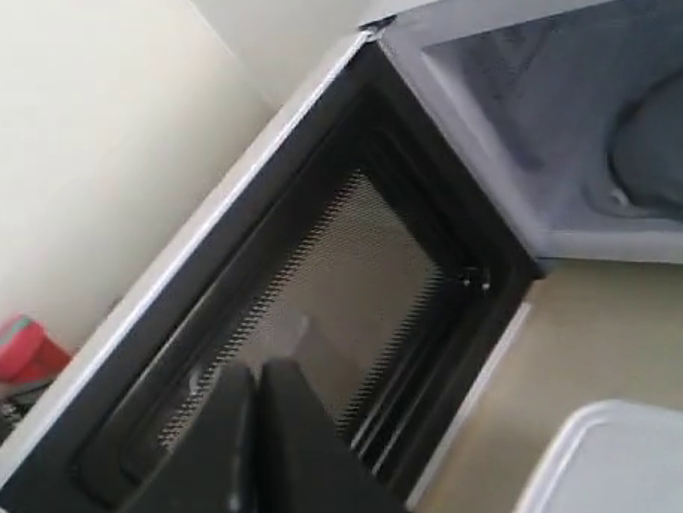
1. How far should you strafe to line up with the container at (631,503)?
right by 0.184 metres
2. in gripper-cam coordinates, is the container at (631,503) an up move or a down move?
down
